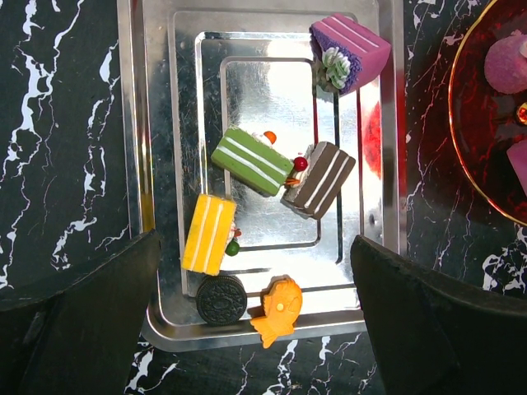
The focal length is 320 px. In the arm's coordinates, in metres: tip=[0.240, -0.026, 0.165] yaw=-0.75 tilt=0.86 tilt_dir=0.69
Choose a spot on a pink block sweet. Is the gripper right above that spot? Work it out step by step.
Pink block sweet: at (366, 51)
Going straight down, the gripper lands at: (233, 218)
Gap right in the image ≈ 0.103 m
Gap up in the image ≈ 0.134 m
Image right, in the arm's axes = (cos(yaw), sin(yaw)) = (cos(-0.75), sin(-0.75)) = (0.732, -0.682)
Image up, in the arm's axes = (-sin(yaw), cos(yaw)) = (0.682, 0.732)
Move = gap right × image right + gap up × image up = 0.103 × (0.732, -0.682) + 0.134 × (0.682, 0.732) = (0.167, 0.028) m
Goal = tip + move = (0.240, -0.026) + (0.167, 0.028) = (0.407, 0.002) m
Length of the move = √(0.167² + 0.028²) = 0.169 m
Lined up (within 0.02 m)? 0.169 ≥ 0.02, so no
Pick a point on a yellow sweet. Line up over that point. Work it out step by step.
Yellow sweet: at (212, 218)
Going straight down, the gripper lands at: (233, 218)
Gap right in the image ≈ -0.017 m
Gap up in the image ≈ 0.001 m
Image right, in the arm's axes = (cos(yaw), sin(yaw)) = (cos(-0.75), sin(-0.75)) = (0.732, -0.682)
Image up, in the arm's axes = (-sin(yaw), cos(yaw)) = (0.682, 0.732)
Move = gap right × image right + gap up × image up = -0.017 × (0.732, -0.682) + 0.001 × (0.682, 0.732) = (-0.012, 0.012) m
Goal = tip + move = (0.240, -0.026) + (-0.012, 0.012) = (0.228, -0.014) m
Length of the move = √((-0.012)² + 0.012²) = 0.017 m
Already lined up (within 0.02 m)? 0.017 < 0.02, so yes
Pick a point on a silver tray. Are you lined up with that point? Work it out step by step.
Silver tray: at (207, 65)
Going straight down, the gripper lands at: (233, 218)
Gap right in the image ≈ -0.022 m
Gap up in the image ≈ 0.137 m
Image right, in the arm's axes = (cos(yaw), sin(yaw)) = (cos(-0.75), sin(-0.75)) = (0.732, -0.682)
Image up, in the arm's axes = (-sin(yaw), cos(yaw)) = (0.682, 0.732)
Move = gap right × image right + gap up × image up = -0.022 × (0.732, -0.682) + 0.137 × (0.682, 0.732) = (0.077, 0.115) m
Goal = tip + move = (0.240, -0.026) + (0.077, 0.115) = (0.317, 0.089) m
Length of the move = √(0.077² + 0.115²) = 0.138 m
Lined up (within 0.02 m)? 0.138 ≥ 0.02, so no
